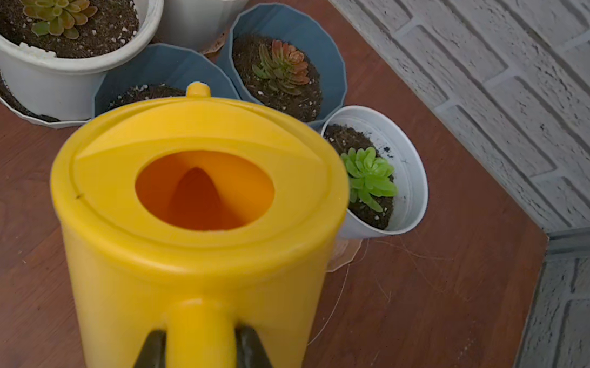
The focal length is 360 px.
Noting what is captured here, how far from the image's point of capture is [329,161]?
0.11 meters

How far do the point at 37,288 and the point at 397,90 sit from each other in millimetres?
600

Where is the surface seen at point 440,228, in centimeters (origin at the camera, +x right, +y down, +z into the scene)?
(20.4, 5.7, 61.9)

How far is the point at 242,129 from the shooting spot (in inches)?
4.75

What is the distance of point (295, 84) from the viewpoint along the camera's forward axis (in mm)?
404

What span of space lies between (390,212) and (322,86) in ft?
0.48

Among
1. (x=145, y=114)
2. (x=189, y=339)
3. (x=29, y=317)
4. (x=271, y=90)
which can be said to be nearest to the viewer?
(x=189, y=339)

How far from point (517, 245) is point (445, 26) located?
0.35 m

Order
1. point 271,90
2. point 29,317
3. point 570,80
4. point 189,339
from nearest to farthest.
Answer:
1. point 189,339
2. point 29,317
3. point 271,90
4. point 570,80

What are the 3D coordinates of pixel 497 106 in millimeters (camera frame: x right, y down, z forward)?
(312, -121, 676)

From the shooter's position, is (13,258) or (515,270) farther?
(515,270)

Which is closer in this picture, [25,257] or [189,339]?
[189,339]

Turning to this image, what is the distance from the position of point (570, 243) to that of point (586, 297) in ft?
0.34

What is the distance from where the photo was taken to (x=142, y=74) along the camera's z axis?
32.7 cm

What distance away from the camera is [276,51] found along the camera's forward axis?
0.40 meters

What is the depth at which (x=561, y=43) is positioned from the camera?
581mm

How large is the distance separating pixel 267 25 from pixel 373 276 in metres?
0.33

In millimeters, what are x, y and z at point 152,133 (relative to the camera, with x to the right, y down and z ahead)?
(-46, -15, 109)

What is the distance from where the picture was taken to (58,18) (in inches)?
10.83

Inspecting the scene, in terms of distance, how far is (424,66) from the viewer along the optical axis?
686 millimetres

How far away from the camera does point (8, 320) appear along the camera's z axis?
28.7cm

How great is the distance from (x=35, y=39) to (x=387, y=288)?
49.7 centimetres

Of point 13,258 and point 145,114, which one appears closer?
point 145,114
